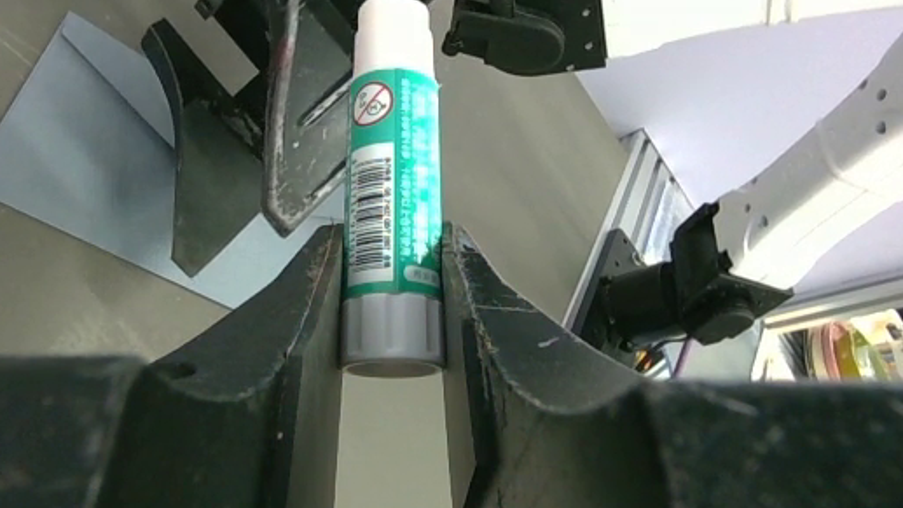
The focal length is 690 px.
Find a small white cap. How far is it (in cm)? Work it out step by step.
Location: (392, 32)
Endpoints: (357, 35), (430, 35)
Apparent size = 430 - 357 = 73 px
Actual size ≈ 1.6 cm
Depth = focal length · actual size / apparent size = 690 · 1.6 / 73 = 15.1 cm
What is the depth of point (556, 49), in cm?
33.3
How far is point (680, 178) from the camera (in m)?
0.858
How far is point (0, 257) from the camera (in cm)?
28.2
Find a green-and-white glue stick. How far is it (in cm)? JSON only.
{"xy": [392, 337], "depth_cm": 11.6}
